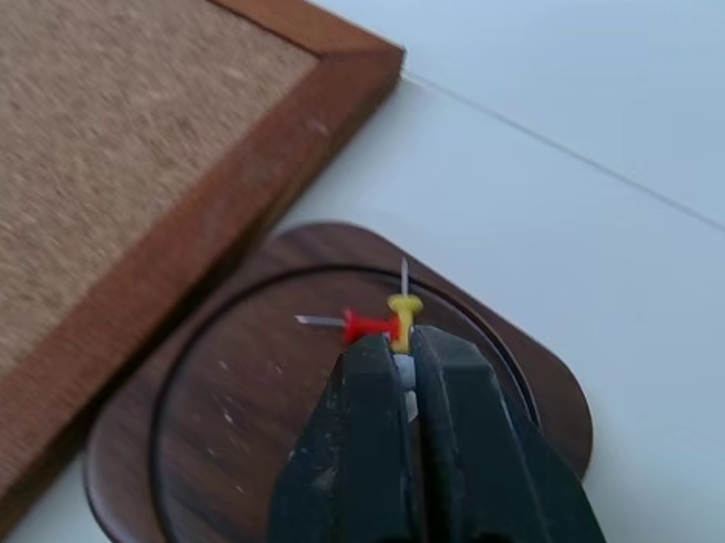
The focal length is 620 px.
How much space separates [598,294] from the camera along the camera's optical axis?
0.164 m

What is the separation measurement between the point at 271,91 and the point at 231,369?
0.277 feet

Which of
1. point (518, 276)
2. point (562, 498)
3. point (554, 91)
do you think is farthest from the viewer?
point (554, 91)

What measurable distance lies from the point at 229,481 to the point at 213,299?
0.132ft

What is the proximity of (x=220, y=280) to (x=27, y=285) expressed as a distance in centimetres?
4.3

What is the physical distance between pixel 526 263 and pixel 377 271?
4.5 centimetres

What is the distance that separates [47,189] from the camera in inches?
5.83

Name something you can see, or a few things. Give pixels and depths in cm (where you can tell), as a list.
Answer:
- red pin [360,325]
- yellow pin [402,315]: 13.8 cm
- tray [241,427]: 12.5 cm

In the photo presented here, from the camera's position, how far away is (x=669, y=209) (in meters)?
0.184

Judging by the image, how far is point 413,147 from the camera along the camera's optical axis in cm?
18.2

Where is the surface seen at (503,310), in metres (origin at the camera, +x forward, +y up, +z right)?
(0.157, -0.010, 0.036)

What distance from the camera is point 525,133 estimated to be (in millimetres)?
191

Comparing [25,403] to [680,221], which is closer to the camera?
[25,403]

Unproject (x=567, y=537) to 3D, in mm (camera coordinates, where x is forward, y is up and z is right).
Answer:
(60, -26, 20)

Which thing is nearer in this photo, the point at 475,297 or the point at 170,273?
the point at 170,273

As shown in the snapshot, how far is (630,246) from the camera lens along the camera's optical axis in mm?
175

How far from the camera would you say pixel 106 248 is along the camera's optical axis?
0.142 meters

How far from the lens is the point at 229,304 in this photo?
0.138 metres
